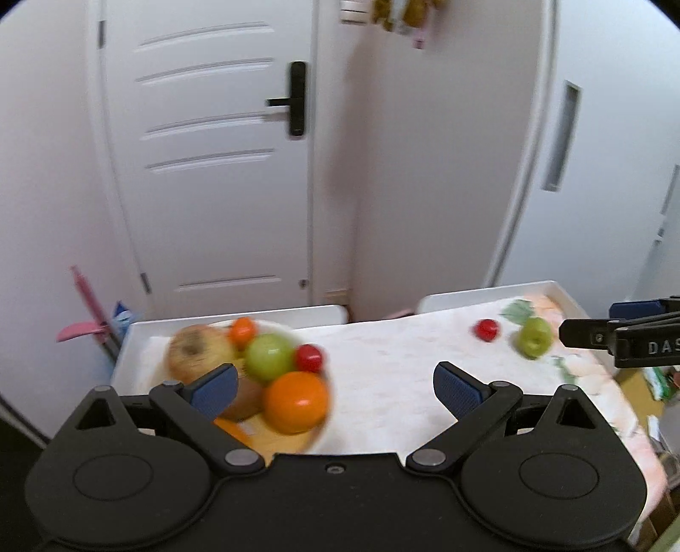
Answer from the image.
Which has more distance from the camera: the spot at (426,410) or the spot at (171,159)?
Answer: spot at (171,159)
Which has more distance from the camera: the spot at (446,212) or the spot at (202,226)?
Answer: spot at (202,226)
Which has more distance from the camera: the spot at (362,142) or the spot at (514,157)?
Answer: spot at (362,142)
how far is it the spot at (362,142) to the spot at (202,226)
[cm] Leave out the unit.
Answer: 66.2
How far is the spot at (311,406) to the spot at (514,157) (cm)? Leave out the unit.
Answer: 43.3
Is the gap between the camera and the spot at (311,406) smaller than 10 cm?
Answer: No.
In the actual world, the spot at (446,212) is how far from the spot at (171,159) (cm)? Leave out the unit.
Answer: 90.0
